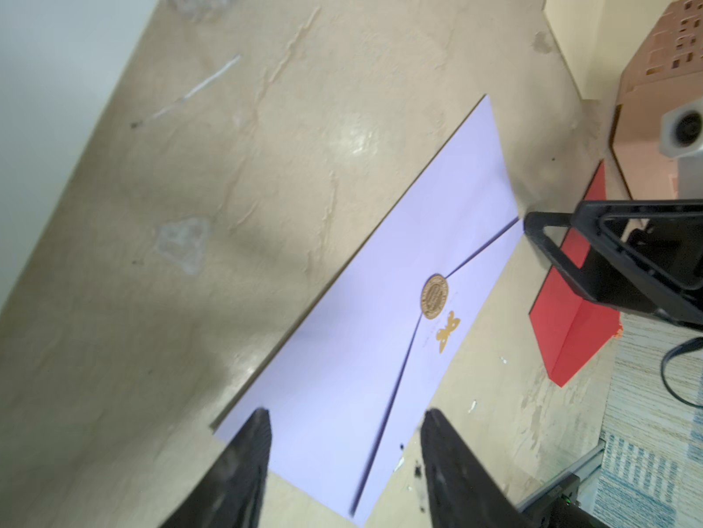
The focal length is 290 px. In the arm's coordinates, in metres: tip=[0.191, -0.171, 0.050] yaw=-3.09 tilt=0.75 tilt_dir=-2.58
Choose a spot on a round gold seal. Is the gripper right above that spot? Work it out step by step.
Round gold seal: at (435, 292)
Spot straight below the gripper: (294, 375)
Offset right in the picture: about 0.093 m
Offset up in the picture: about 0.020 m
Picture right, in the arm's axes = (cos(yaw), sin(yaw)) = (cos(-3.09), sin(-3.09)) = (-0.999, -0.052)
Picture up, in the arm's axes = (-sin(yaw), cos(yaw)) = (0.052, -0.999)
Move = offset right * picture right + offset up * picture up = 0.093 * (-0.999, -0.052) + 0.020 * (0.052, -0.999) = (-0.092, -0.025) m
Target = tip + move = (0.191, -0.171) + (-0.092, -0.025) = (0.099, -0.196) m
Length of the move = sqrt((-0.092)^2 + (-0.025)^2) = 0.095 m
Lined up (within 0.02 m)? 0.095 >= 0.02, so no
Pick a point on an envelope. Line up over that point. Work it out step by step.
Envelope: at (347, 383)
Spot straight below the gripper: (294, 375)
Offset right in the picture: about 0.028 m
Offset up in the picture: about -0.013 m
Picture right, in the arm's axes = (cos(yaw), sin(yaw)) = (cos(-3.09), sin(-3.09)) = (-0.999, -0.052)
Picture up, in the arm's axes = (-sin(yaw), cos(yaw)) = (0.052, -0.999)
Move = offset right * picture right + offset up * picture up = 0.028 * (-0.999, -0.052) + (-0.013) * (0.052, -0.999) = (-0.029, 0.012) m
Target = tip + move = (0.191, -0.171) + (-0.029, 0.012) = (0.162, -0.159) m
Length of the move = sqrt((-0.029)^2 + 0.012^2) = 0.031 m
Lined up before moving (within 0.02 m)? 0.031 >= 0.02, so no
